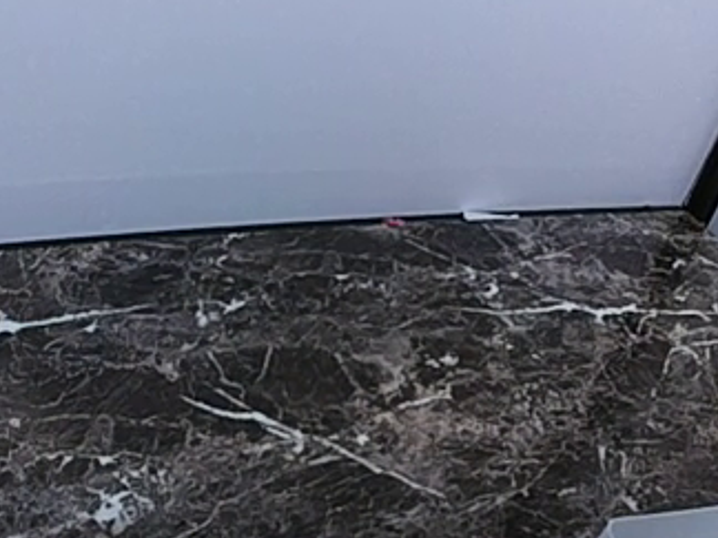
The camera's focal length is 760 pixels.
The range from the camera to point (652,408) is 54.8 centimetres.
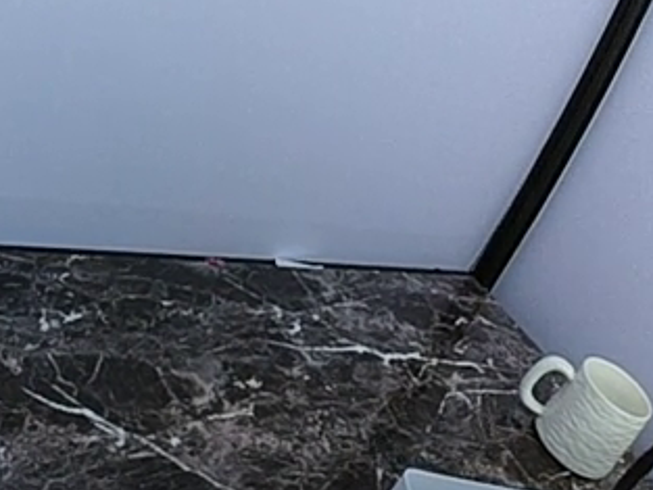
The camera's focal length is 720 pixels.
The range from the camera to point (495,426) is 69.1 centimetres.
